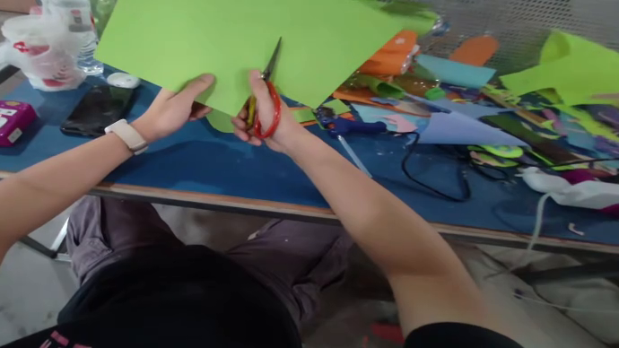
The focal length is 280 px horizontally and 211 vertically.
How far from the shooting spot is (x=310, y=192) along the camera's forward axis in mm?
427

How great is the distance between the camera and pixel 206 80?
313mm

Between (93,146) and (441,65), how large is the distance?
747 mm

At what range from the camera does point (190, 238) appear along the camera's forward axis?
1.102 meters

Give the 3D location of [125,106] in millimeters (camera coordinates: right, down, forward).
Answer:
(-300, -153, 399)

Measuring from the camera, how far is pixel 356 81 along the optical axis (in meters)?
0.686

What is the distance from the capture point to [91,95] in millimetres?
397

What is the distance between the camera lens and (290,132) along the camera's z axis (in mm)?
355

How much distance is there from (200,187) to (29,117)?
305 mm

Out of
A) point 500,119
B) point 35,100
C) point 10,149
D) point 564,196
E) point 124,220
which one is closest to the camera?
point 10,149

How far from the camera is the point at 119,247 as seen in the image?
46.2 centimetres

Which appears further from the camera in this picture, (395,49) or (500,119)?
(500,119)

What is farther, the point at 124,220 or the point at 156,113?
the point at 124,220

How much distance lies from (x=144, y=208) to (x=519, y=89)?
0.967 meters

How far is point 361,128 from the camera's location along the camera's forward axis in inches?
22.04

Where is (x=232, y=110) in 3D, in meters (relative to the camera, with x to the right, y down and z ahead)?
(-0.096, -0.110, 0.354)

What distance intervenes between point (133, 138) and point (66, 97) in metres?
0.250

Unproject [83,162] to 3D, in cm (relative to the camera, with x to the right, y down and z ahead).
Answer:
(-24.6, -1.6, 25.1)

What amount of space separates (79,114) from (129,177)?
183mm

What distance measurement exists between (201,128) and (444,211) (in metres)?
0.395

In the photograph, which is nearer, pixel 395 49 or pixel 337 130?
pixel 337 130

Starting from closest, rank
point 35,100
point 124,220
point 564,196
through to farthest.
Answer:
point 35,100
point 124,220
point 564,196

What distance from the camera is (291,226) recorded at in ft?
2.300
